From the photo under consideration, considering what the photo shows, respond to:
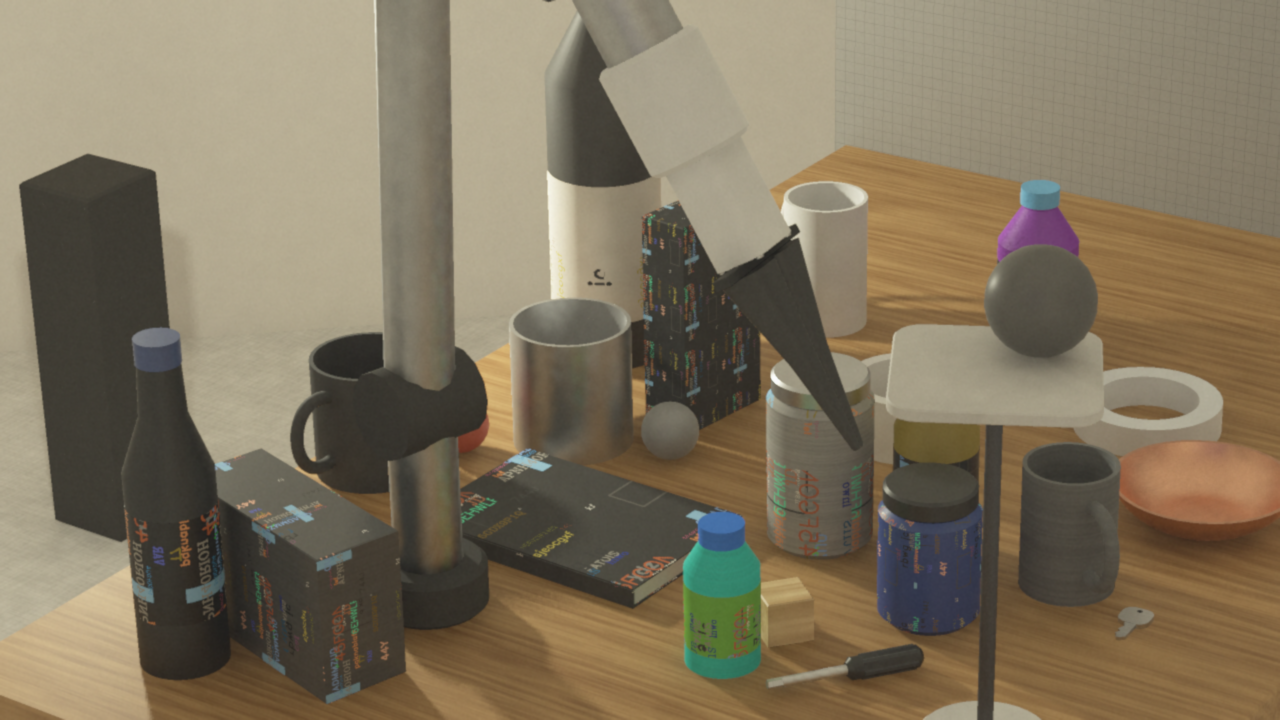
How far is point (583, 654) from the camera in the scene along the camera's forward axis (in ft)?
6.746

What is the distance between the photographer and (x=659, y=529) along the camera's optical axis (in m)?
2.183

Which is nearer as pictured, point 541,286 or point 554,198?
point 554,198

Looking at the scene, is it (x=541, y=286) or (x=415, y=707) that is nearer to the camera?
(x=415, y=707)

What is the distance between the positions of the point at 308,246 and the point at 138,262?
26.59 inches

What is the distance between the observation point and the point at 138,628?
6.684ft

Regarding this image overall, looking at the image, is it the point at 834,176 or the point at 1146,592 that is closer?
the point at 1146,592

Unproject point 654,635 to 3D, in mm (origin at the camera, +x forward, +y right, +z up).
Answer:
(2077, 10, -183)

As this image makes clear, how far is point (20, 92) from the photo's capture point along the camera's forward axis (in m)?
4.484

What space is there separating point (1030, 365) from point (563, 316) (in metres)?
0.589

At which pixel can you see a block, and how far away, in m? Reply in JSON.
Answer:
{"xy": [786, 613], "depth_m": 2.051}

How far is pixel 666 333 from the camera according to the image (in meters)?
2.326

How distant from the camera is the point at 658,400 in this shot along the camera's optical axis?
235.5 centimetres

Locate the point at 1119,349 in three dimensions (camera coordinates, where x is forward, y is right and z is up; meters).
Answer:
(2.478, 0.380, 0.008)

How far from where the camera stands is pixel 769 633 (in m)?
2.054

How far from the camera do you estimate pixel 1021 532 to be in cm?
211.0

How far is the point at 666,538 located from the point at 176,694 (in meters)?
0.363

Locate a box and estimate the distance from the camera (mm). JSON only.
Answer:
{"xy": [693, 325], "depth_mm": 2318}

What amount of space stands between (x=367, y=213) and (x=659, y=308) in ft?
7.730
